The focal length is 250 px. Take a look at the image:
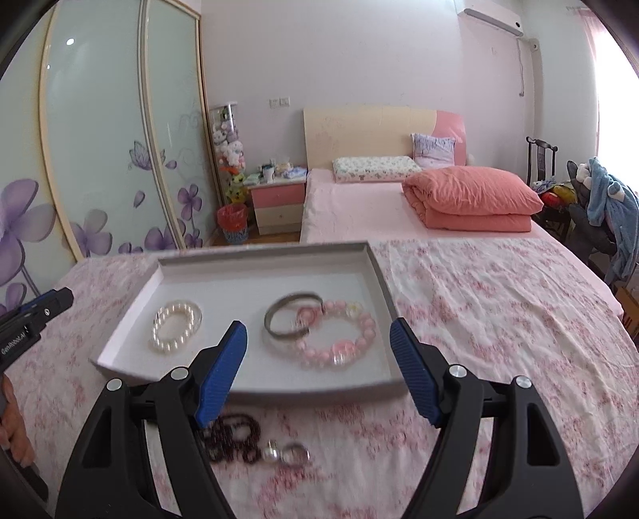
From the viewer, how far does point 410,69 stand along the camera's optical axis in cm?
156.4

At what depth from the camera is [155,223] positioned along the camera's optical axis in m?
1.282

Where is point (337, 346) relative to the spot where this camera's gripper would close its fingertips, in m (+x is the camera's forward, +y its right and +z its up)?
(0.084, 0.016, -0.042)

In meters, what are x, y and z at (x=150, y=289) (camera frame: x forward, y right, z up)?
(0.302, -0.249, -0.045)

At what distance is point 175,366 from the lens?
0.669ft

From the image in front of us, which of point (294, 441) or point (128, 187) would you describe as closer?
point (294, 441)

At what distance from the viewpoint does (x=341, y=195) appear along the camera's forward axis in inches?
57.91

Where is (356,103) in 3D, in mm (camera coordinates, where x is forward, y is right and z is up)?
(1775, 316, 1323)

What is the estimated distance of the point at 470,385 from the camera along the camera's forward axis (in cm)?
6.0

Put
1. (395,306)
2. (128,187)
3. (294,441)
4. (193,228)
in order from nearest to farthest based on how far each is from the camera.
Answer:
(294,441) → (395,306) → (128,187) → (193,228)

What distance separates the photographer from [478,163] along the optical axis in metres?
1.981

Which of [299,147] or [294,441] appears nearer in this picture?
[294,441]

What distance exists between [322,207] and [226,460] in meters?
1.293

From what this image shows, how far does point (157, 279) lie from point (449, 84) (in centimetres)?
252.2

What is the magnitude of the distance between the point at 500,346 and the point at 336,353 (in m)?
0.172

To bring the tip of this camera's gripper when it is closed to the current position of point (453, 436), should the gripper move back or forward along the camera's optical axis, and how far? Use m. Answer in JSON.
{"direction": "back", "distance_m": 0.085}

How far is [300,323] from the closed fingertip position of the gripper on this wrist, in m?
0.113

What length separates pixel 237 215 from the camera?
1.859 metres

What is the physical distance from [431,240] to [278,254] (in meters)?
0.248

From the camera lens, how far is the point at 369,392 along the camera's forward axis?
15.8cm

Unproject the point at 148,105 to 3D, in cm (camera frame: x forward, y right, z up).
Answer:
(99.9, -103.2, 92.8)

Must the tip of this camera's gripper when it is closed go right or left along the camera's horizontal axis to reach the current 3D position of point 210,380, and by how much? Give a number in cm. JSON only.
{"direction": "left", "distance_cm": 3.8}

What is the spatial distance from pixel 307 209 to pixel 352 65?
141.4cm

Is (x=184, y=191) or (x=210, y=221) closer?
(x=184, y=191)

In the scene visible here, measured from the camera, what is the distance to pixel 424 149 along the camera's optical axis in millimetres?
1778

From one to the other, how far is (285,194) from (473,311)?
177.7 centimetres

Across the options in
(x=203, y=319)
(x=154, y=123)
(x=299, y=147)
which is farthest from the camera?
(x=299, y=147)
